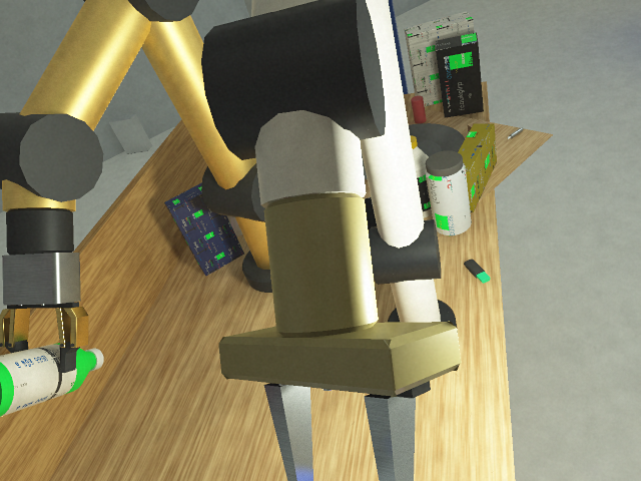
* **the box at 204,230 ↔ the plug at 477,271 distance:** 51.5 centimeters
* **the cylinder at 418,109/the plug at 477,271 farther from lens:** the cylinder
* **point 21,442 distance from the cylinder at 418,109:** 105.6 centimeters
* **depth margin the bottle at 41,376 over point 301,409:** 28.8 centimeters
* **viewer distance to the box at 204,230:** 101.9 centimeters
* **point 301,409 distance from the bottle at 41,376:** 42.8 centimeters
* **point 443,338 / point 284,387 distance:** 10.2 centimeters
